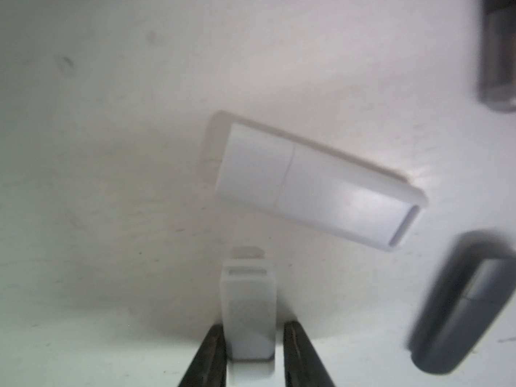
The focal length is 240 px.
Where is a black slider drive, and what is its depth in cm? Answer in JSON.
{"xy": [485, 272], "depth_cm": 7.1}
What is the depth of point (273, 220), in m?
0.073
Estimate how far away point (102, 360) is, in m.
0.102
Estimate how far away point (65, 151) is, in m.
0.065
